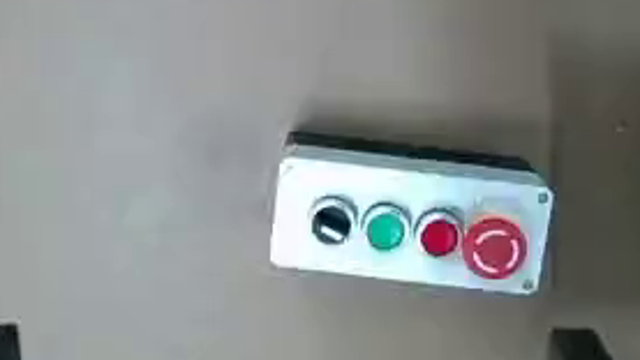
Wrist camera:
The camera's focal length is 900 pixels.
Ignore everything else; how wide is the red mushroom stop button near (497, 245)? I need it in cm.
3.8 centimetres.
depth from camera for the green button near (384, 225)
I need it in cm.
54.8 centimetres.
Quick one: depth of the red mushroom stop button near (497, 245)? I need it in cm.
54.0 centimetres.
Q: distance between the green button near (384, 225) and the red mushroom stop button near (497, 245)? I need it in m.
0.069 metres.
